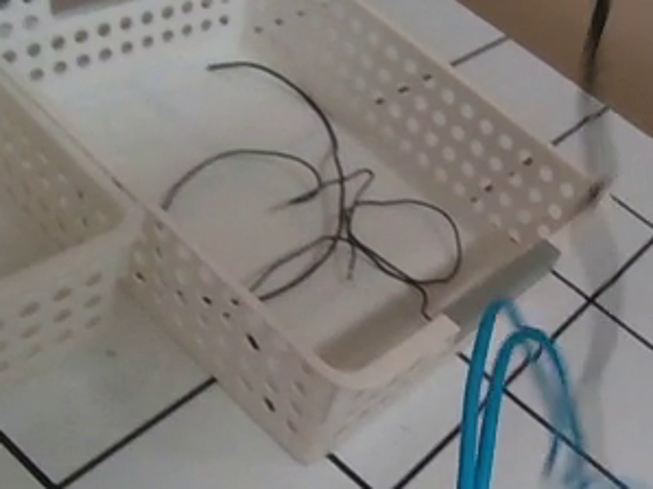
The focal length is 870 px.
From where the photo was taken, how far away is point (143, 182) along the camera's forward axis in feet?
1.63

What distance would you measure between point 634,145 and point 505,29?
187 millimetres

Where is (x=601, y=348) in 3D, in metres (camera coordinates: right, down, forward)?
(0.159, 0.059, 0.483)

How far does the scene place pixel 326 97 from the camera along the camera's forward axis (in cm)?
57.3

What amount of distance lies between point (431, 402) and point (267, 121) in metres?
0.22

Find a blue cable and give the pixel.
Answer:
(488, 415)

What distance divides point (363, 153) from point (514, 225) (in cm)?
11.1

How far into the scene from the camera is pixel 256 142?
541 mm

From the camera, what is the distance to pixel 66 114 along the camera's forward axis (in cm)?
52.0

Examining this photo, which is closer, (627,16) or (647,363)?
(647,363)

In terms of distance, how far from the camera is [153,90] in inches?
21.77

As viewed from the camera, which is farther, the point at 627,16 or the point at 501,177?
the point at 627,16

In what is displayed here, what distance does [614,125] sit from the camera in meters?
0.65

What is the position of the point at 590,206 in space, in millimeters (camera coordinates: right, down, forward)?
(133, -20, 427)

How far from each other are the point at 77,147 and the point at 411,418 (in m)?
0.20

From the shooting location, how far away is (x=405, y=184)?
0.54 m

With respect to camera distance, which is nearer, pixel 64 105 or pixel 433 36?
pixel 64 105

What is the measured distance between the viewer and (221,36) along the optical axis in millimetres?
591
